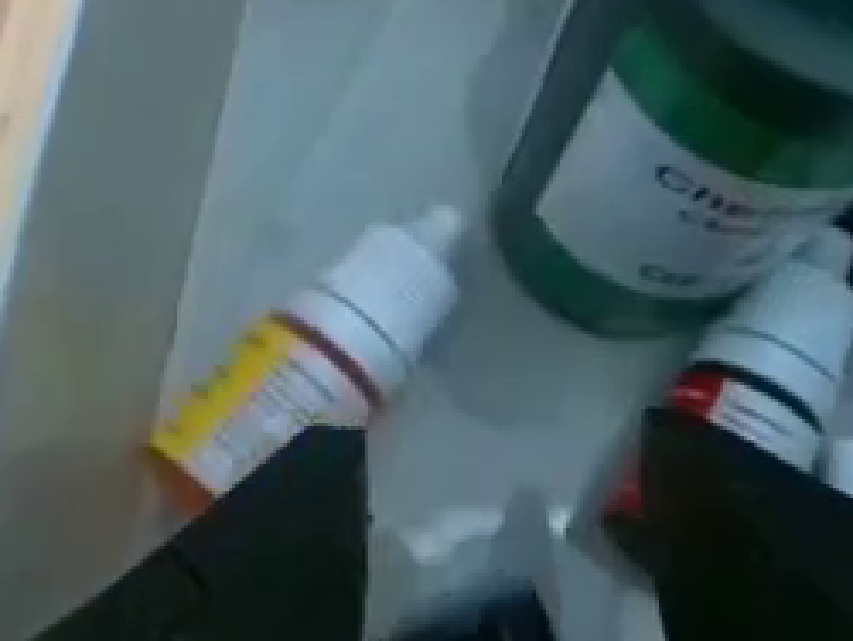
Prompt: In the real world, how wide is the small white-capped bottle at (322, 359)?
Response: 0.6 in.

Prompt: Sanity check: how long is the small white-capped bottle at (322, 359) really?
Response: 1.7 in.

